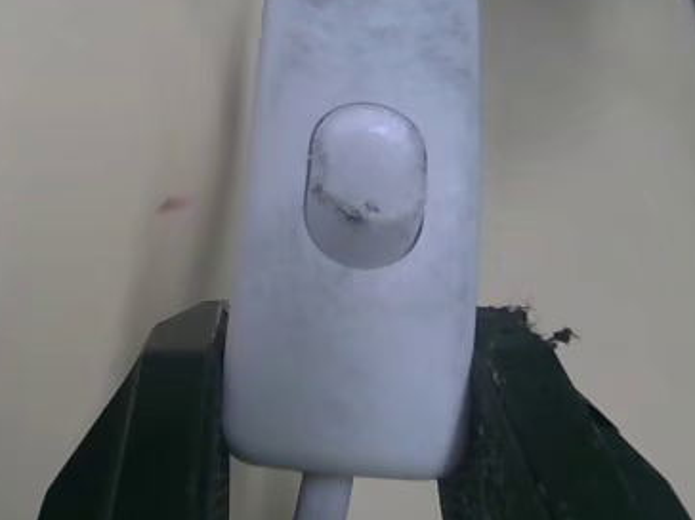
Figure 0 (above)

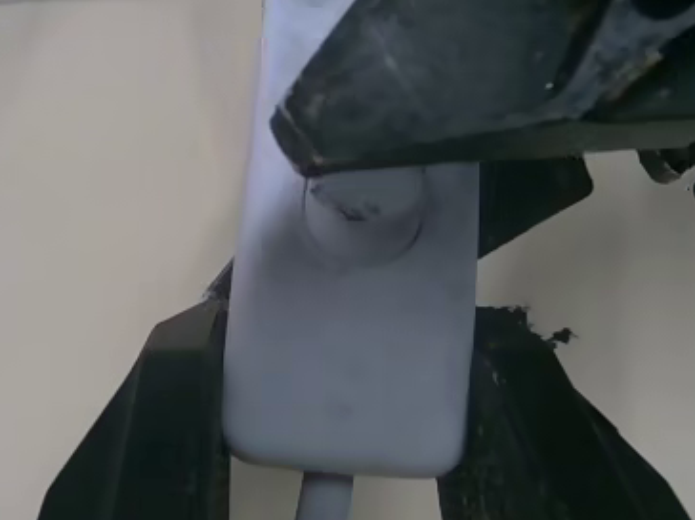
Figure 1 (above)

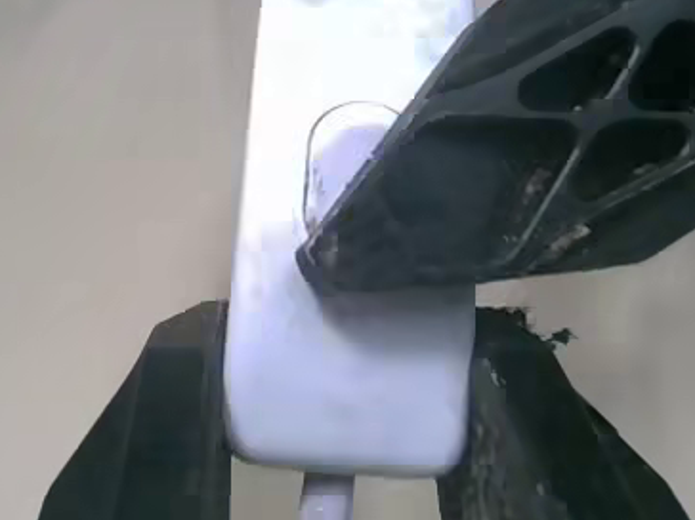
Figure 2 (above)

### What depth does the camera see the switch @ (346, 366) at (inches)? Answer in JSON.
{"value_in": 3.0}

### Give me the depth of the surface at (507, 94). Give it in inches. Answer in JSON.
{"value_in": 2.6}

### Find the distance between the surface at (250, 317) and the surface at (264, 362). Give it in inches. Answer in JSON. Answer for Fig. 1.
{"value_in": 0.2}

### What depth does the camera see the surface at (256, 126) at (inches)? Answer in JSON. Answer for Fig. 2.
{"value_in": 3.3}

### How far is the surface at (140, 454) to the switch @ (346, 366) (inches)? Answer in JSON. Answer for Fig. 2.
{"value_in": 0.9}

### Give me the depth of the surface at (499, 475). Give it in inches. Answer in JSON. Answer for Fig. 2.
{"value_in": 2.8}

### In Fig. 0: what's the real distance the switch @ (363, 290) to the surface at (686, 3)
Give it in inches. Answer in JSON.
{"value_in": 9.5}

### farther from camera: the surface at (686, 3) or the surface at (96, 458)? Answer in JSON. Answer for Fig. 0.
{"value": "surface at (686, 3)"}

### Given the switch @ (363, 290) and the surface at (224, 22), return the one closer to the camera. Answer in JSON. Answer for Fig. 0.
{"value": "switch @ (363, 290)"}

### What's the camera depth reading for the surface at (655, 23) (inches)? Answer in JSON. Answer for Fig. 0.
{"value_in": 10.0}

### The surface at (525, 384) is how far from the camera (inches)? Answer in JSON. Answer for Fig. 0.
{"value_in": 2.9}

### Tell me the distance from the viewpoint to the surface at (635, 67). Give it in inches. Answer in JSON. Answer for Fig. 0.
{"value_in": 9.4}

